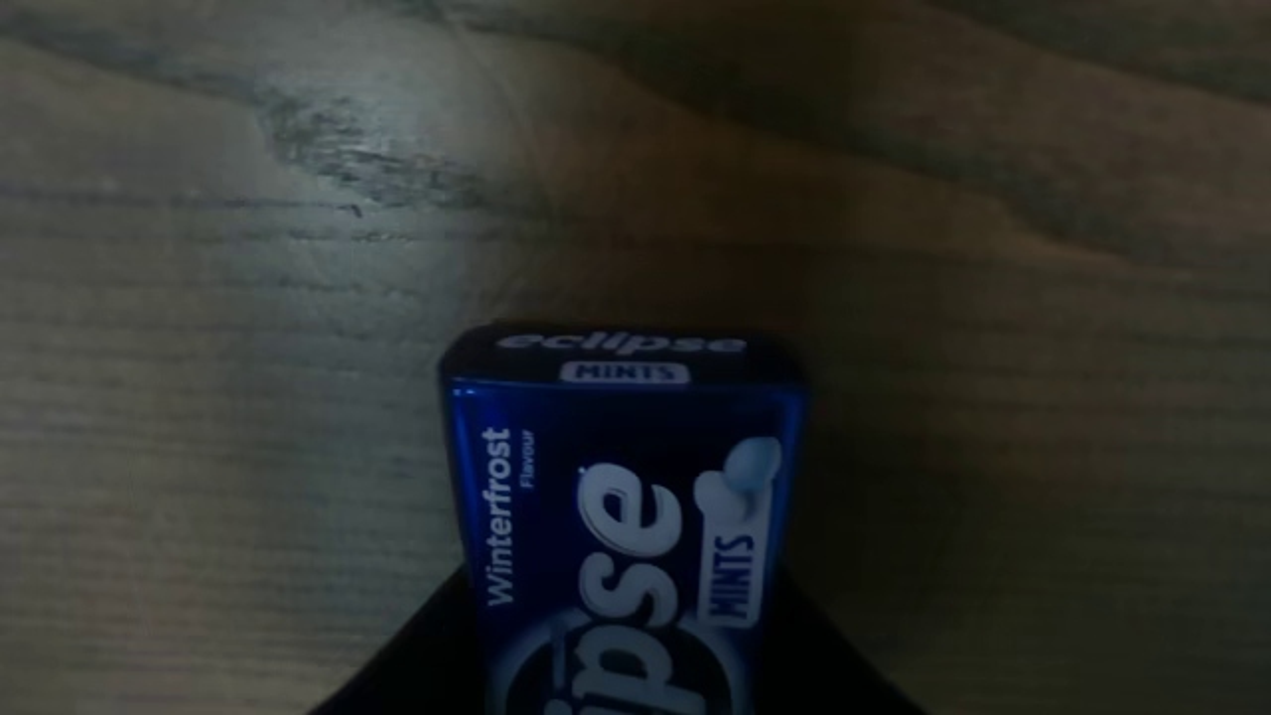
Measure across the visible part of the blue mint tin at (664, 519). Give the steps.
True size ≈ 3.3 cm
Endpoints: (459, 519), (783, 519)
Size in the image = 783 - 459 = 324 px
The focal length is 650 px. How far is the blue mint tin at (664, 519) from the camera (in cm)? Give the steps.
Depth = focal length * true size / size in the image = 650 * 3.3 / 324 = 6.6 cm
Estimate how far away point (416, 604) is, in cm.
9.7
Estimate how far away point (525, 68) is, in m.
0.074
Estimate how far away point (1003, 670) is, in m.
0.102
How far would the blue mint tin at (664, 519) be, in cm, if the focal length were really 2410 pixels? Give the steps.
Depth = focal length * true size / size in the image = 2410 * 3.3 / 324 = 24.5 cm
